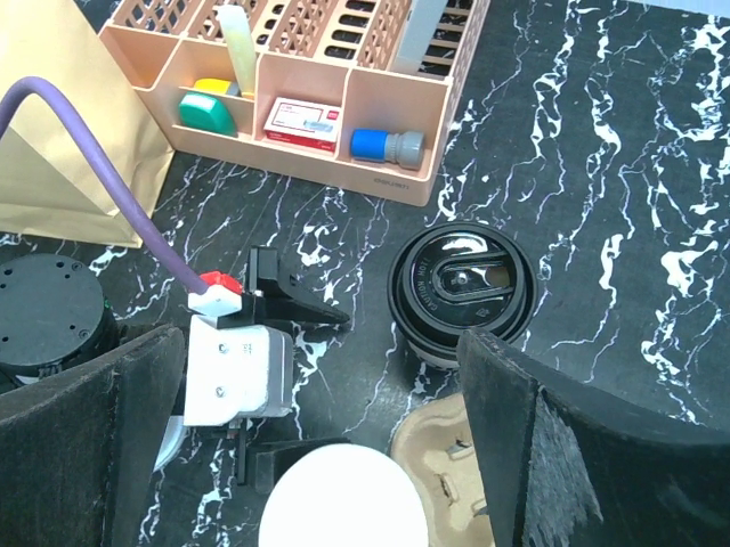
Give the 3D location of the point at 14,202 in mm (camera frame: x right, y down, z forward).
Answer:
(-294, -60, 398)

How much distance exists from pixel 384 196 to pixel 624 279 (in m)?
0.212

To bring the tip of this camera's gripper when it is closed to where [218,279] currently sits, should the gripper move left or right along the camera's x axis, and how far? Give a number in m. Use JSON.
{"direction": "left", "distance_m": 0.051}

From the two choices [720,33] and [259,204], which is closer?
[259,204]

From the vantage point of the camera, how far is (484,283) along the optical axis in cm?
29.2

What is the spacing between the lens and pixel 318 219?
453 millimetres

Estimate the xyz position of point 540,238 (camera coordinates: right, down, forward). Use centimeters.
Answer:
(14.9, -3.0, 43.1)

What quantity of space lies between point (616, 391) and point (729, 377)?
0.083m

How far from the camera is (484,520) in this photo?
0.339 m

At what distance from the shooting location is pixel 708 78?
0.483m

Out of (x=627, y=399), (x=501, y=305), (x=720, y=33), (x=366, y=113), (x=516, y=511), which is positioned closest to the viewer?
(x=516, y=511)

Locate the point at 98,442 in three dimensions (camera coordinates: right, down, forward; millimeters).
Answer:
(-54, 34, 97)

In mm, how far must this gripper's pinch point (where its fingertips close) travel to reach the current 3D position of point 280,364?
90

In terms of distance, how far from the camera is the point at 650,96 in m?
0.479

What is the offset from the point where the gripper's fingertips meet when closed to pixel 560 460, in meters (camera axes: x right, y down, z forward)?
(0.048, 0.013, -0.064)

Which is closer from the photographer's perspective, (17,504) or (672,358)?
(17,504)

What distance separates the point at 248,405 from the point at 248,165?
31.7cm

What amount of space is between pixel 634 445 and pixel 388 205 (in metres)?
0.399

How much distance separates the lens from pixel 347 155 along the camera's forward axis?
451 mm

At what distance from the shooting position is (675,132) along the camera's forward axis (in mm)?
462

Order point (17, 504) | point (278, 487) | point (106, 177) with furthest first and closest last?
point (278, 487) > point (106, 177) > point (17, 504)

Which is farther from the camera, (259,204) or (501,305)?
(259,204)

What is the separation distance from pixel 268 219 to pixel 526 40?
0.325 meters

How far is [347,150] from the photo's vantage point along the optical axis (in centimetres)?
44.8

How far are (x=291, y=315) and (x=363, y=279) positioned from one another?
8.6 cm

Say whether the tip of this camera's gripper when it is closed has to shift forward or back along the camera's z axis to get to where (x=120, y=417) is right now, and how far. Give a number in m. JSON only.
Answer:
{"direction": "back", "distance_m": 0.043}

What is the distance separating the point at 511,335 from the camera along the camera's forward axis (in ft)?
0.958
